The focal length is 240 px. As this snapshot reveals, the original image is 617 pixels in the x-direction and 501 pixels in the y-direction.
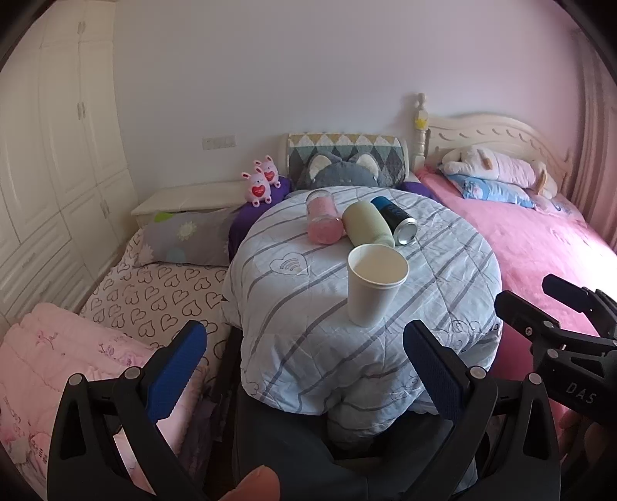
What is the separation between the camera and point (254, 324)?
1.207ft

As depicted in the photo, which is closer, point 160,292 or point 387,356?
point 387,356

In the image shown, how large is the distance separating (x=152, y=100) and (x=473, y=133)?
7.450ft

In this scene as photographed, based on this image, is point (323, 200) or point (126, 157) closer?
point (323, 200)

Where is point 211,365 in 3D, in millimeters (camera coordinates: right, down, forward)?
(-308, 377, 693)

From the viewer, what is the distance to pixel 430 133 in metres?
1.191

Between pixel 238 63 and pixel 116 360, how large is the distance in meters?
1.636

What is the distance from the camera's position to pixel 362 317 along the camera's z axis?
11.34 inches

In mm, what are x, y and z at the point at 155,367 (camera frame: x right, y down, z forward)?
(-56, 44, 71)

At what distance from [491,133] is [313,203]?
5.134 ft

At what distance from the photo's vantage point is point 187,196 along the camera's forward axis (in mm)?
1460

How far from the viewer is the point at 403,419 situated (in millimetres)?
362

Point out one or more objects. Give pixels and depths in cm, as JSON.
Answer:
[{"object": "white paper cup", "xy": [374, 287], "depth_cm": 24.5}, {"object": "striped quilt", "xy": [301, 308], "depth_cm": 33.5}]

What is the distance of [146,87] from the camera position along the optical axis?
3.806 feet

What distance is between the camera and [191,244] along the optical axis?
1.106 metres

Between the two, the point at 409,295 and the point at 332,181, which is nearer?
the point at 409,295

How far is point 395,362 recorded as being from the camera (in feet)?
0.905

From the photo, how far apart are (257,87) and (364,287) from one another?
147.7 cm
